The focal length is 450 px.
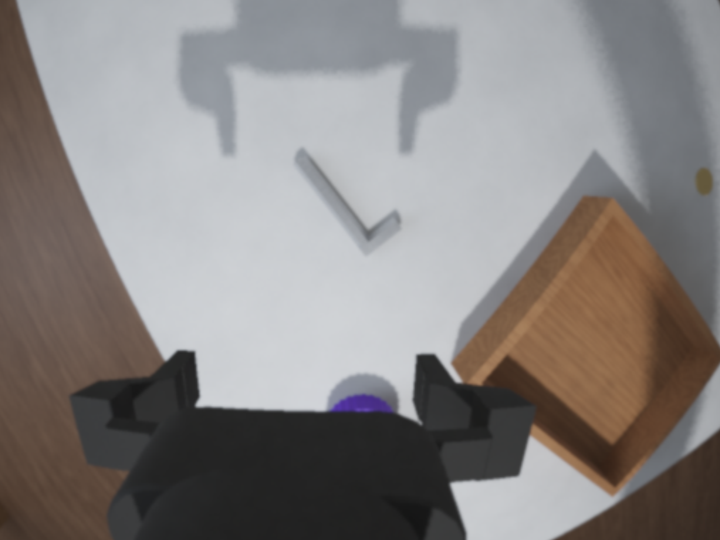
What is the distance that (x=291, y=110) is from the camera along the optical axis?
24.3 cm

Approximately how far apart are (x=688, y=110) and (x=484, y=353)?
0.24m

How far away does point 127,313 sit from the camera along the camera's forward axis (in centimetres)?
90.4

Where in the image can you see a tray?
(597, 346)

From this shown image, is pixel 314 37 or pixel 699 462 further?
pixel 699 462

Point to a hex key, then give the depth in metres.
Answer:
(344, 213), 0.249 metres

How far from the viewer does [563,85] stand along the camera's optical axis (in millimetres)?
250

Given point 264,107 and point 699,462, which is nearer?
point 264,107

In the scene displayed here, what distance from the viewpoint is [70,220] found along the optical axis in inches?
33.64

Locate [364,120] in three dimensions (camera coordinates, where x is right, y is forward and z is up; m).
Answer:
(0.003, 0.247, 0.086)

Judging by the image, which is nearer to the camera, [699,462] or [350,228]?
[350,228]

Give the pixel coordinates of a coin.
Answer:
(703, 181)

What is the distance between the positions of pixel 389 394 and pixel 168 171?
195mm

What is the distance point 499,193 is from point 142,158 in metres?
0.22

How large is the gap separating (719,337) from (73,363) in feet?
3.91

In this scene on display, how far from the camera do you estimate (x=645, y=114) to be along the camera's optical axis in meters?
0.26

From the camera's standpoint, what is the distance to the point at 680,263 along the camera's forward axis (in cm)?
28.0

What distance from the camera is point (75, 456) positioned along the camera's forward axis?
968mm

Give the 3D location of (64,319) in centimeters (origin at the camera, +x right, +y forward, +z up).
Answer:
(-69.7, 89.6, -12.3)

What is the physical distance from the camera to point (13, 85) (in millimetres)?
778
